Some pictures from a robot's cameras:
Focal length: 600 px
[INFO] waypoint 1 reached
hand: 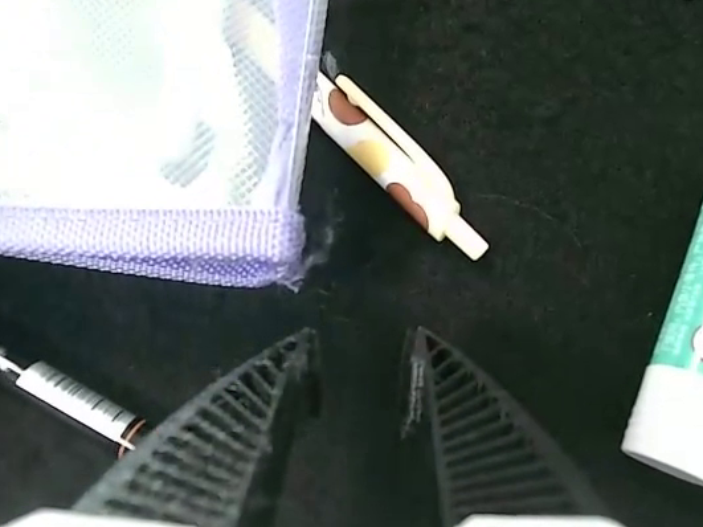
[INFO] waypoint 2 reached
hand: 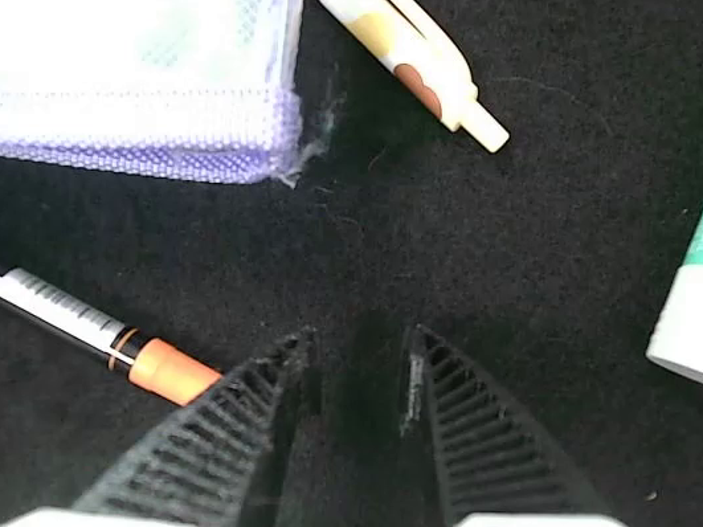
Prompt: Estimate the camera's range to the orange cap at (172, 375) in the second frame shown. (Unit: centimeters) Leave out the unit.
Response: 13.4

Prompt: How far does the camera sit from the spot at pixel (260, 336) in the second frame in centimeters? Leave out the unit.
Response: 14.4

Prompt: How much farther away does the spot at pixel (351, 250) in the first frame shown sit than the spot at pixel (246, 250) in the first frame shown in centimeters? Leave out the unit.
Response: 4.3

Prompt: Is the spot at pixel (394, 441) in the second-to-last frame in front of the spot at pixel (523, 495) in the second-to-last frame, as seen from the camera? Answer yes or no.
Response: no

